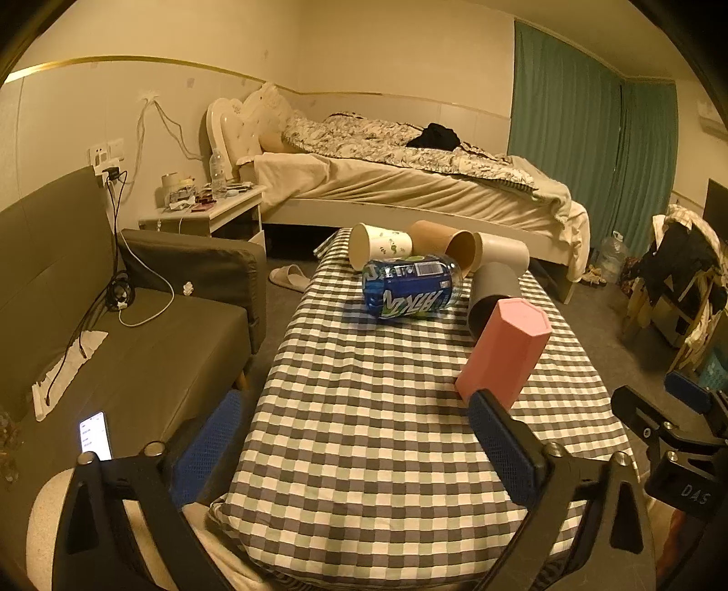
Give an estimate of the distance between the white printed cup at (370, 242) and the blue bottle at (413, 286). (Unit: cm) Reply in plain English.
The Euclidean distance from the white printed cup at (370, 242) to the blue bottle at (413, 286) measures 11.1 centimeters.
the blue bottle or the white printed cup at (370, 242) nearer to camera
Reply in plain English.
Of the blue bottle and the white printed cup at (370, 242), the camera is closer to the blue bottle.
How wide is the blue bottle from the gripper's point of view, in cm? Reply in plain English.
The width of the blue bottle is 6.9 centimeters.
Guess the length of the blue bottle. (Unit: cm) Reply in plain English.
Physically, the blue bottle is about 11.9 centimeters in length.
